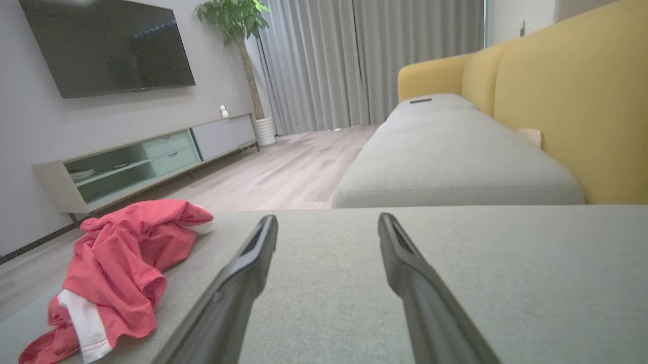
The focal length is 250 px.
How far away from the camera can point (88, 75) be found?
1.753m

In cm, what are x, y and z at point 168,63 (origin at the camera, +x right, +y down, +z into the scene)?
(-148.7, -133.0, 233.6)

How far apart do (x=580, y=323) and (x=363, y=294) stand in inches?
6.80

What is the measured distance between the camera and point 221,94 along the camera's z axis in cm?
307.2

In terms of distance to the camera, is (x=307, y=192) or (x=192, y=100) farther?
(x=192, y=100)

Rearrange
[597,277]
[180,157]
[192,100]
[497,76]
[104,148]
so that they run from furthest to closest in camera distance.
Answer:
[192,100]
[180,157]
[104,148]
[497,76]
[597,277]

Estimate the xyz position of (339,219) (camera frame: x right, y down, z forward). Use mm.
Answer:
(26, 29, 417)

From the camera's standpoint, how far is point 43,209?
1.538 metres

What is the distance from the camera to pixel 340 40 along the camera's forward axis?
3.326m

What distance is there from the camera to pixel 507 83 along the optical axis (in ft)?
3.588

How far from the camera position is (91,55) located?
1764 mm

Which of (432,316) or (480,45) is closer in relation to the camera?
(432,316)

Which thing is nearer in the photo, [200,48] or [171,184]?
[171,184]

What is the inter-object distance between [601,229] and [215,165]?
10.246 feet

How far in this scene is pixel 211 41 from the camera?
2916 millimetres

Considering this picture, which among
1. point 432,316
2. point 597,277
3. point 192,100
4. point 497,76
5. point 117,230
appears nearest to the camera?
point 432,316

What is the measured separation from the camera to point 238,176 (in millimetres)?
2268

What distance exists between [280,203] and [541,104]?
4.079ft

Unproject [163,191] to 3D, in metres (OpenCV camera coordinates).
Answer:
(-1.465, -0.096, 2.250)

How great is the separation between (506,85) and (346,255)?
1256 mm

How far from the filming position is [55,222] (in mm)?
1598

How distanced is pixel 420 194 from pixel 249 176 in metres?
1.854

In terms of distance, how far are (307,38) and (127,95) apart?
241.9 centimetres
